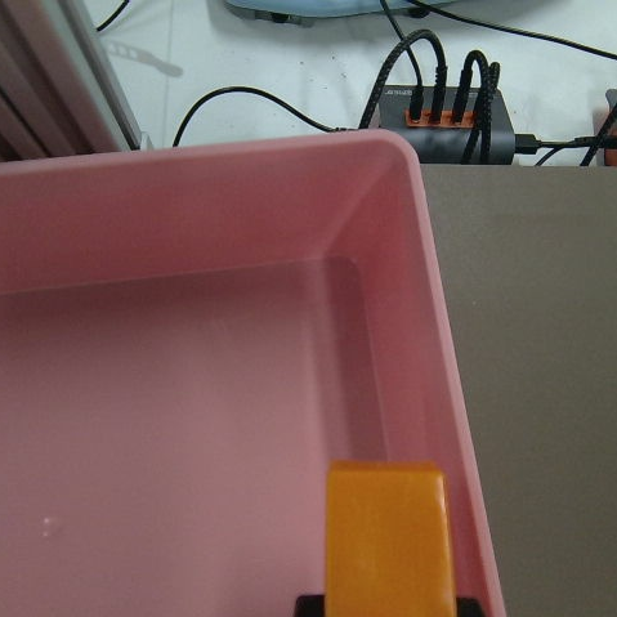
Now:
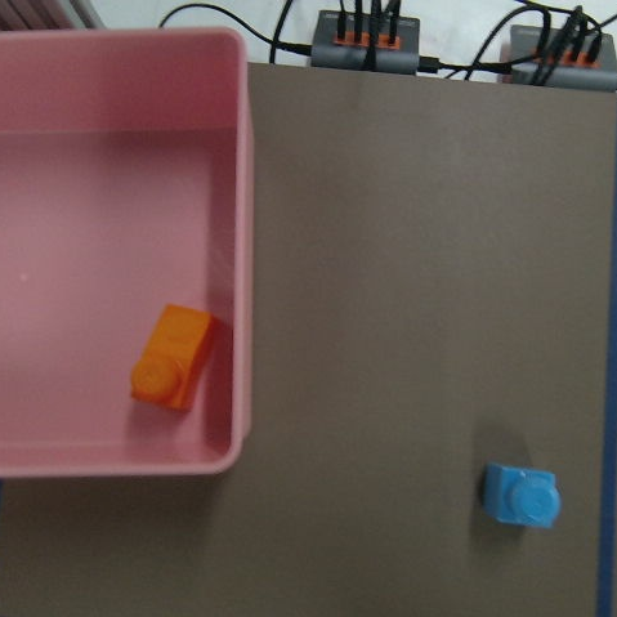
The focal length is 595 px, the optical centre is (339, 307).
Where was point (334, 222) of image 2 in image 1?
[496, 379]
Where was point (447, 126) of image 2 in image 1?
[616, 231]
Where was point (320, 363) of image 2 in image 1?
[517, 599]
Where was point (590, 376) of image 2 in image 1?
out of view
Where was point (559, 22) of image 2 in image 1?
out of view
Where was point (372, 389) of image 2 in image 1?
out of view
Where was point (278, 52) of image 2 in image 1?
hidden
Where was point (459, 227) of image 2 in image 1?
out of view
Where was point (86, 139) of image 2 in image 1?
[124, 294]
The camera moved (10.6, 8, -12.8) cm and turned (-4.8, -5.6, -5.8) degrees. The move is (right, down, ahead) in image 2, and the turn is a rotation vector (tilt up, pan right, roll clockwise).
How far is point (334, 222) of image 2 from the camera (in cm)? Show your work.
Same point in image 1: (496, 379)
Lens distortion: small
Without the rotation = (496, 379) rotated by (4.8, 5.6, 5.8) degrees = (553, 349)
Disparity in x = 553 − 334 = 219 px
Pixels from centre = 553 − 339 = 214 px
Depth = (focal length × move right − pixels from centre × move ahead) / disparity = (595 × 10.6 − 214 × (-12.8)) / 219 = (6307 − (-2739.2)) / 219 = 9046.2 / 219 = 41.3 cm
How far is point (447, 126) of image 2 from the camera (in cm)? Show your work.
Same point in image 1: (616, 231)
Lens distortion: small
Without the rotation = (616, 231) rotated by (4.8, 5.6, 5.8) degrees = (704, 208)
Disparity in x = 704 − 447 = 257 px
Pixels from centre = 704 − 339 = 365 px
Depth = (focal length × move right − pixels from centre × move ahead) / disparity = (595 × 10.6 − 365 × (-12.8)) / 257 = (6307 − (-4672)) / 257 = 10979 / 257 = 42.7 cm
